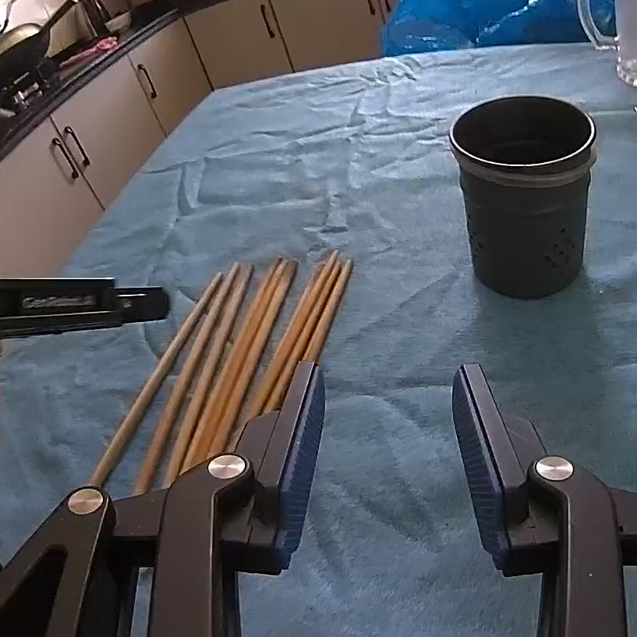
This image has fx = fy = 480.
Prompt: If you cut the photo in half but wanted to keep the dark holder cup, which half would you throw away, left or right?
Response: left

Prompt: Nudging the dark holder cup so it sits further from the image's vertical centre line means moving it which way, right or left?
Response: right

